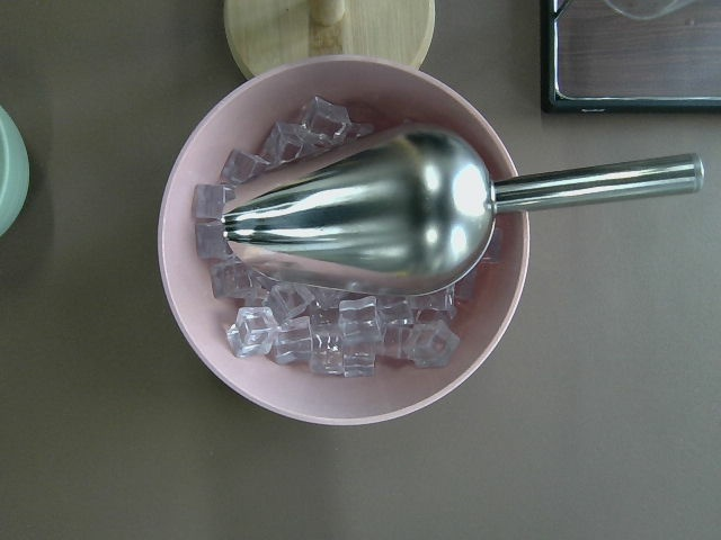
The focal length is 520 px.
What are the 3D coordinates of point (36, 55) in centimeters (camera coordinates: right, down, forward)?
(-24.0, -15.7, 38.2)

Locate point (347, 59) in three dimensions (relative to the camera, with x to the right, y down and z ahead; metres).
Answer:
(-0.008, -0.113, 0.282)

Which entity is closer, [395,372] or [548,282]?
[395,372]

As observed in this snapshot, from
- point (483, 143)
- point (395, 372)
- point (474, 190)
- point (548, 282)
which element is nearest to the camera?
point (474, 190)

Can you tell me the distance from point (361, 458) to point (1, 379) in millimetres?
268

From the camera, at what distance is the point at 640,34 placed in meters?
0.370

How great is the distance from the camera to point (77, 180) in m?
0.380

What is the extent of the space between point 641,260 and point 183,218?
0.313 metres

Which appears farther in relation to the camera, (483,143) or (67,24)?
(67,24)

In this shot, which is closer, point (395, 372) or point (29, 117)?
point (395, 372)

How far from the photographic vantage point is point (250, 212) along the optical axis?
0.948 feet

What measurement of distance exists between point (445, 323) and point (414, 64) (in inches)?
7.33

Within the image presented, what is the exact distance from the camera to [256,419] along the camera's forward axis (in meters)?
0.376

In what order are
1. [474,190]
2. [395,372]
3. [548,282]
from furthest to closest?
[548,282] → [395,372] → [474,190]

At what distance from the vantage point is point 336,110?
1.039 ft

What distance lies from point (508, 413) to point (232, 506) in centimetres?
20.9

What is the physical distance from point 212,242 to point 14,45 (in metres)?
0.235

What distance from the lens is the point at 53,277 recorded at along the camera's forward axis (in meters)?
0.380

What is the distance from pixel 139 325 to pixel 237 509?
15.0 cm

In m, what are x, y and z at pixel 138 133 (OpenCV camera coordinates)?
(-0.163, -0.099, 0.380)

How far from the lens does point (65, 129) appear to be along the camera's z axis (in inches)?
14.99

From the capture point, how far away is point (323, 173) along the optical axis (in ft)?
0.917

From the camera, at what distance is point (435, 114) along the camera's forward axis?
298mm
